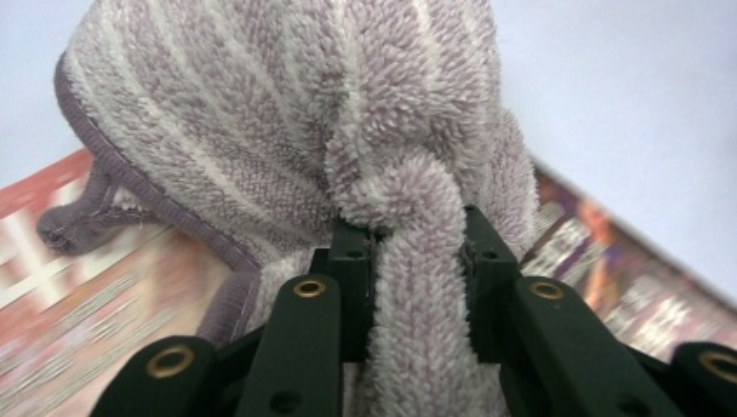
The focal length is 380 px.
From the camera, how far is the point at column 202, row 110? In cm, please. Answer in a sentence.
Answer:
The point at column 202, row 110 has a depth from the camera of 8.7 cm.
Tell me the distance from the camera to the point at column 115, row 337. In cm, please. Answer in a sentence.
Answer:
From the lens, the point at column 115, row 337 is about 11.4 cm away.
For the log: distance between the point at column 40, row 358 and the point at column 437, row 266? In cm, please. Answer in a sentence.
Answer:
The 3D distance between the point at column 40, row 358 and the point at column 437, row 266 comes to 12.1 cm.
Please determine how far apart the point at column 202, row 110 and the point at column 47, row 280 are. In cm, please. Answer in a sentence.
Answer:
The point at column 202, row 110 and the point at column 47, row 280 are 8.9 cm apart.
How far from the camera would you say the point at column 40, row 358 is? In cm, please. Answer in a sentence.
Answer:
The point at column 40, row 358 lies at roughly 11.1 cm from the camera.
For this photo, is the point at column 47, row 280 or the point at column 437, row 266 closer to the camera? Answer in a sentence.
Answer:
Comparing the point at column 47, row 280 and the point at column 437, row 266, the smaller distance from the camera belongs to the point at column 437, row 266.
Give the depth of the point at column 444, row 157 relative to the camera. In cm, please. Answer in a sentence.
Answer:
Seen from the camera, the point at column 444, row 157 lies at a depth of 8.2 cm.
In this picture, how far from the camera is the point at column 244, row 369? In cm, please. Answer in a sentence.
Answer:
The point at column 244, row 369 has a depth from the camera of 6.5 cm.
